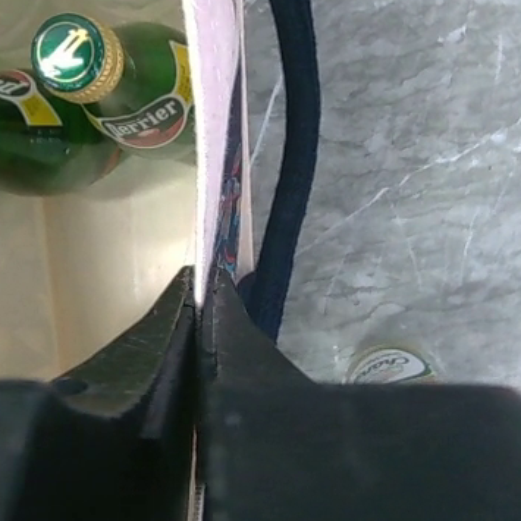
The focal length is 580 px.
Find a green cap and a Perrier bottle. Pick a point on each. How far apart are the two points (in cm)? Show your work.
Green cap: pixel (77, 57), depth ≈ 18.2 cm
Perrier bottle: pixel (28, 143), depth ≈ 26.0 cm
Offset in the image plane ≈ 4.5 cm
Depth offset = 26.0 - 18.2 = 7.8 cm
Distance = √(offset in the image plane² + depth offset²) = √(4.5² + 7.8²) = 9.0 cm
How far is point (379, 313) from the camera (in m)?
0.365
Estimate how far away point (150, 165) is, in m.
0.372
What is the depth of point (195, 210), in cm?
37.1
